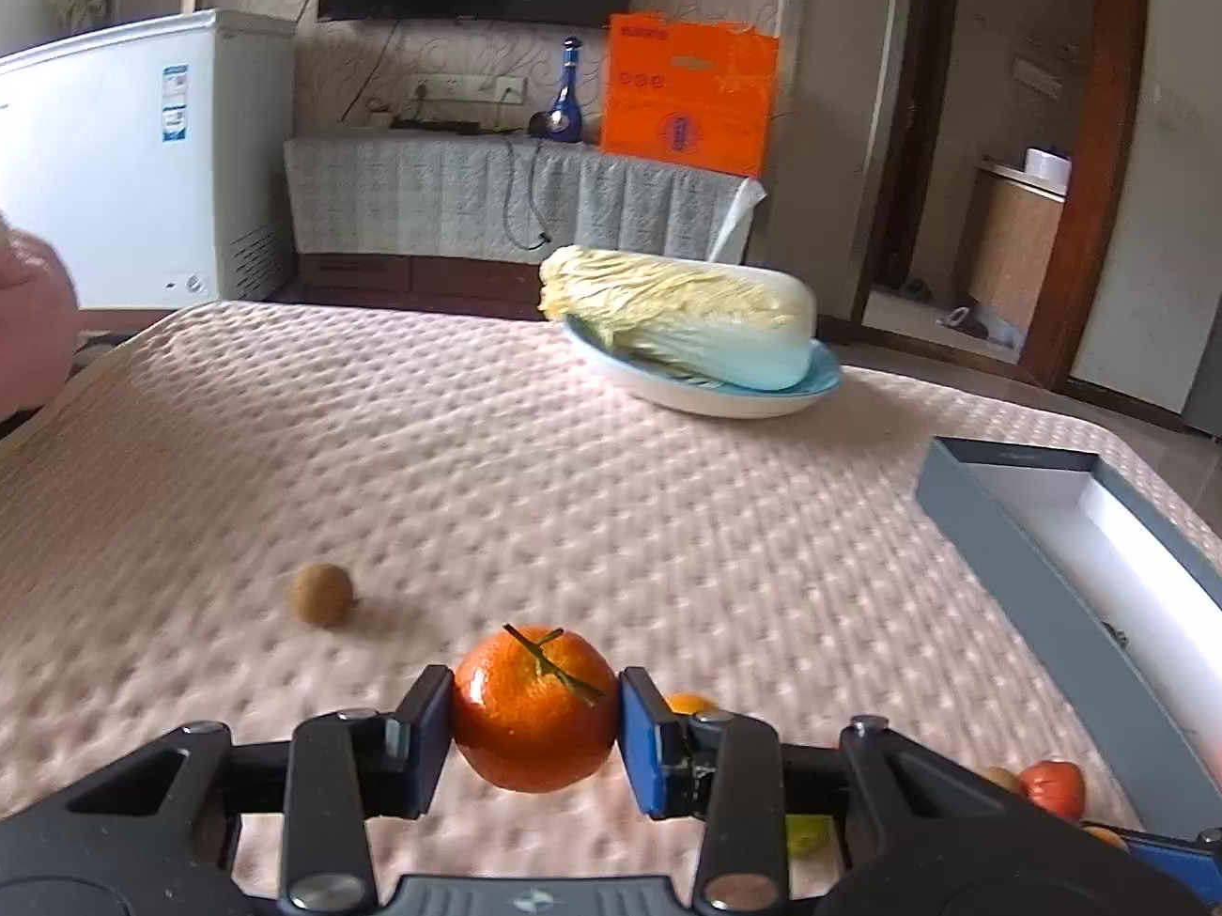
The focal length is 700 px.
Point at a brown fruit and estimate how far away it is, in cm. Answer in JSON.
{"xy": [323, 593], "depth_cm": 25.4}
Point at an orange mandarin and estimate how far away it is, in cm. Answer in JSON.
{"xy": [536, 708], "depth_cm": 13.5}
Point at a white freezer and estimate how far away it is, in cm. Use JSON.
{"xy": [135, 147], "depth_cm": 137.3}
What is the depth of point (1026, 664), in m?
0.27
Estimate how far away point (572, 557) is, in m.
0.31
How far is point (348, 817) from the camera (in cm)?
7.4
